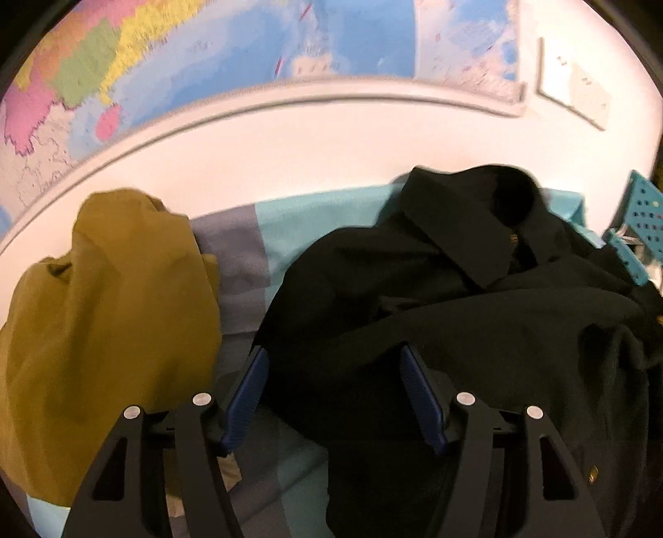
Measured from the camera, the spot at pixel (375, 213) is 23.6 cm away.
The distance from the spot at pixel (472, 183) to the spot at pixel (470, 109) is 7.9 cm.
From the camera's viewpoint, the farther of the spot at pixel (181, 135) and the spot at pixel (470, 109) is the spot at pixel (470, 109).
From the viewpoint of this photo, the spot at pixel (472, 183) is 21.8 cm away.
In camera coordinates, the spot at pixel (228, 164) has a depth of 19.0 cm.
By my estimate, the spot at pixel (447, 91) is 16.7 cm from the camera.
